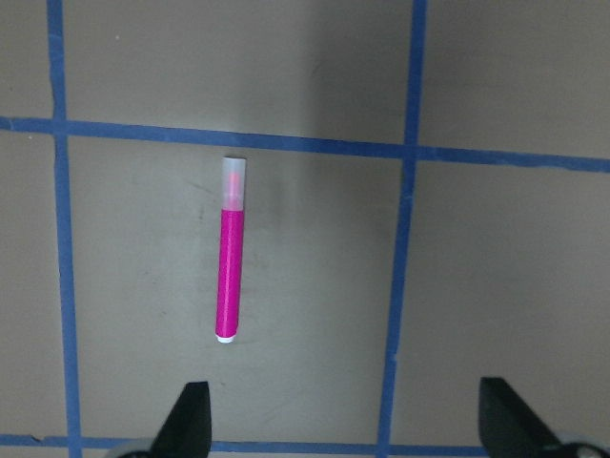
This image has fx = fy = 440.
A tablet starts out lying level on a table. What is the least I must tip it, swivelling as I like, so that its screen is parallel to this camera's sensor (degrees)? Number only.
12

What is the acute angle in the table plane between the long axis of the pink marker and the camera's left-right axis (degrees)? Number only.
85

